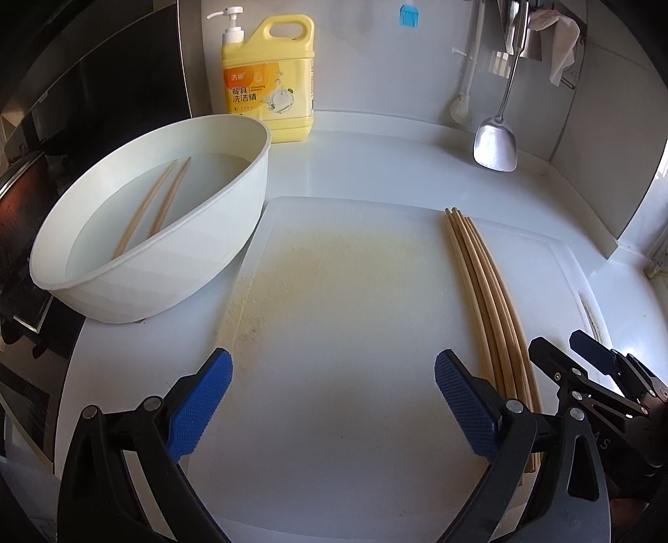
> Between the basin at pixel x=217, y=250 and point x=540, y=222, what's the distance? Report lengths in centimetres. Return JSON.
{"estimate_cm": 40.7}
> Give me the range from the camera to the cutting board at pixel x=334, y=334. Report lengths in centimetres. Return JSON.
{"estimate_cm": 16.0}
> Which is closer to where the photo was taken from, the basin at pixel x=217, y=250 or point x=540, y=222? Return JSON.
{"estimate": "basin at pixel x=217, y=250"}
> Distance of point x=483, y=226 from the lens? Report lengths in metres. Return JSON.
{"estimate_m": 0.240}
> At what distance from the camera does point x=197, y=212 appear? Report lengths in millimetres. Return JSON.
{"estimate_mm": 130}
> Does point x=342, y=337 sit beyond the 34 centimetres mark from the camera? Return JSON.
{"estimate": false}
